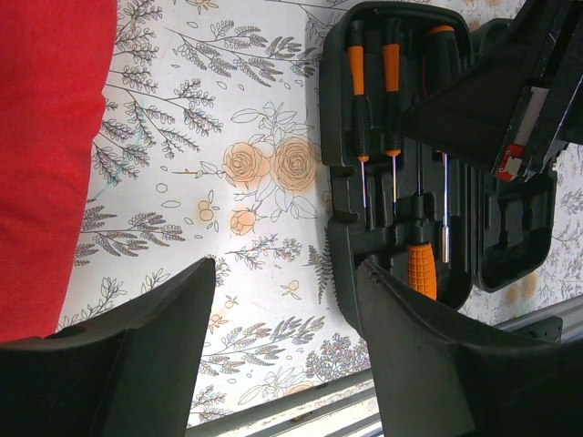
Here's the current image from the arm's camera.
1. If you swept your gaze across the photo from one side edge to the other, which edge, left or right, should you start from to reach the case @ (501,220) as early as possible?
right
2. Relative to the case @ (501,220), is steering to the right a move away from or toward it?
toward
